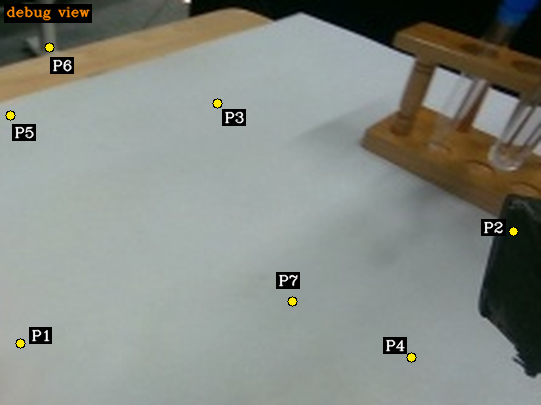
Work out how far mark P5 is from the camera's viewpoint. 36.0 cm.
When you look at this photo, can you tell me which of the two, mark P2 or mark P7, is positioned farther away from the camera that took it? Mark P7.
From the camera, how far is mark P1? 22.1 cm.
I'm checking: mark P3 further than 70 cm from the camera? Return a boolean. False
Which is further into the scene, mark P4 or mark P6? Mark P6.
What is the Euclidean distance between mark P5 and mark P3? 15.8 cm.
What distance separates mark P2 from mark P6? 185.8 cm.
